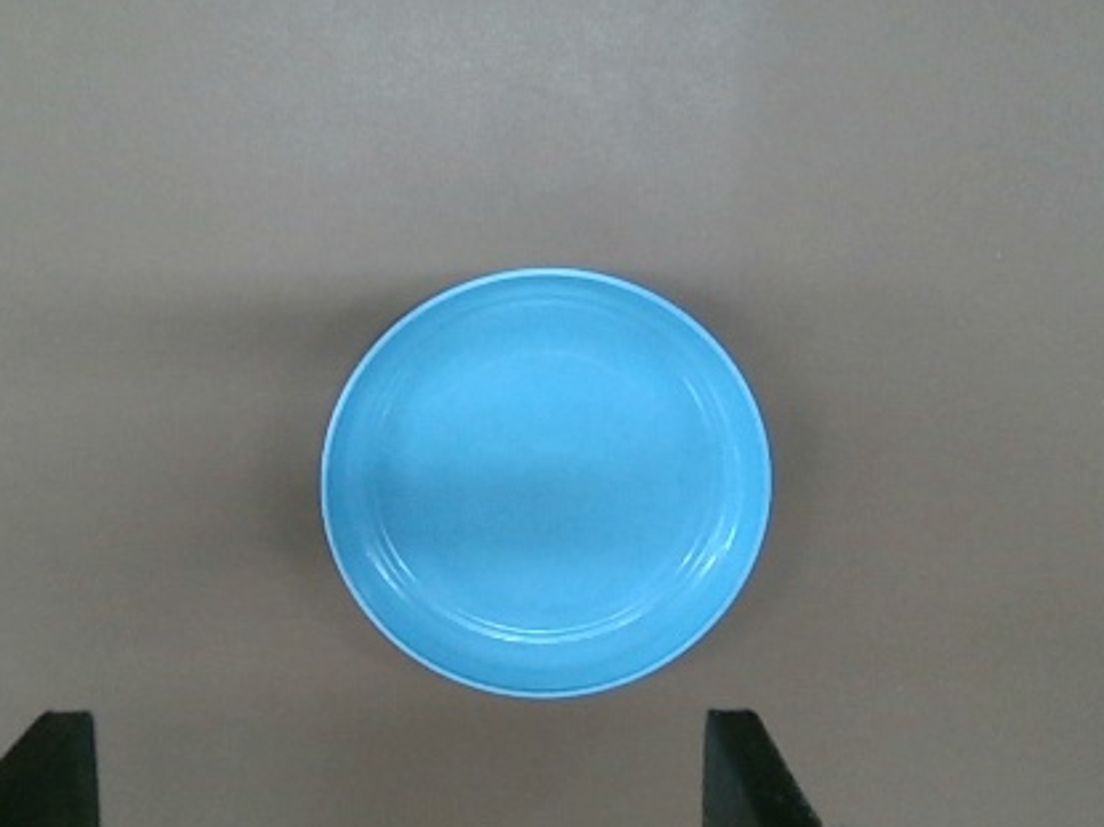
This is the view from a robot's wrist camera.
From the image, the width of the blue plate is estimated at 19.7 centimetres.
